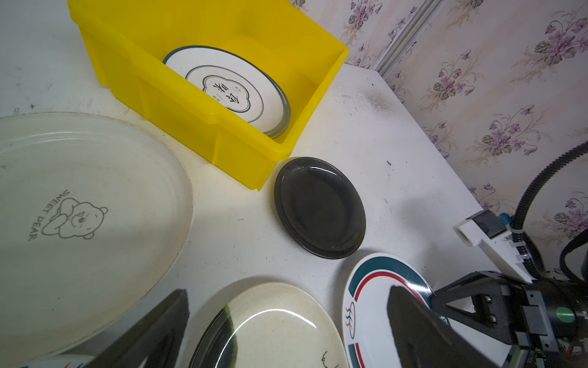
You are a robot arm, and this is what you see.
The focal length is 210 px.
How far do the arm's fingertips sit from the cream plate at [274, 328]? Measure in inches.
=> 5.9
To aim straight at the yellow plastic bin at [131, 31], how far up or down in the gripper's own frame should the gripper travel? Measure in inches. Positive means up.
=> 5.0
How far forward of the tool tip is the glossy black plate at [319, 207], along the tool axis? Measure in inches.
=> 7.9
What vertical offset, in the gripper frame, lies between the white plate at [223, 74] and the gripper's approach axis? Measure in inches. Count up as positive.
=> 3.2
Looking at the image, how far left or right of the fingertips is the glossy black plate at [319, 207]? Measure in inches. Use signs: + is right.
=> 1.9
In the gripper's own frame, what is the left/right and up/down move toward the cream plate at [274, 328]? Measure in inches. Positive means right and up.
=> [-0.6, -5.3]
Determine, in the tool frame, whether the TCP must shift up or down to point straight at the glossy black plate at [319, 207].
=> down
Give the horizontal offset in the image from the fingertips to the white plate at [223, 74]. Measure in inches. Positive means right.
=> -4.1
